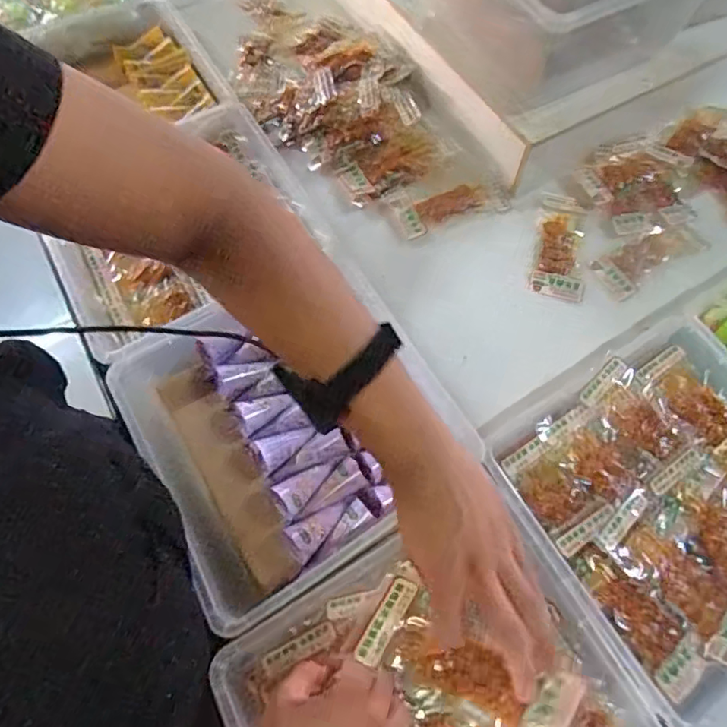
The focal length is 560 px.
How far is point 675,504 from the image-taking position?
0.548 metres

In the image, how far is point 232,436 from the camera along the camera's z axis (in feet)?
2.035

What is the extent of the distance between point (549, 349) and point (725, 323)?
0.224m

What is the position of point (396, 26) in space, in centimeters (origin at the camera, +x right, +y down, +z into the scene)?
(5.2, -51.4, 79.9)

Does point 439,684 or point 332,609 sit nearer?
point 439,684

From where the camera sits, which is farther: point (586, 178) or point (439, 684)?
point (586, 178)

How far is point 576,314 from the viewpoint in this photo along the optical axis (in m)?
0.668

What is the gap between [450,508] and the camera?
39.2cm

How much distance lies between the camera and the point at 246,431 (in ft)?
2.024

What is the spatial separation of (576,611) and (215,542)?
1.145 feet

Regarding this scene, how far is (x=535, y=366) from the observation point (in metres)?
0.636

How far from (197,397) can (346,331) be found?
336 mm

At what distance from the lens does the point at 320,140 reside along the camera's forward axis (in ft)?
2.569

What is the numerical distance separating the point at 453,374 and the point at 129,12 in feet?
2.628

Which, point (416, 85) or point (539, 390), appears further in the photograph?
point (416, 85)

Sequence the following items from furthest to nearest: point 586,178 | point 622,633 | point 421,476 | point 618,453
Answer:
point 586,178
point 618,453
point 622,633
point 421,476

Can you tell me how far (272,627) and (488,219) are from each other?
53.5 cm

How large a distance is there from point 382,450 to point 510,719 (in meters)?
0.214

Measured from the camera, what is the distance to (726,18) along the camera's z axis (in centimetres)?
74.3

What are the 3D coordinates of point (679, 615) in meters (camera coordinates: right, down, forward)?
(0.290, 0.228, 0.516)

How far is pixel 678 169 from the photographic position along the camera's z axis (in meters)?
0.746

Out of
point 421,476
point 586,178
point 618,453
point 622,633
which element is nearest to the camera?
point 421,476

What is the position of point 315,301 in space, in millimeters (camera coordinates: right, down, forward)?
(-30, -41, 362)
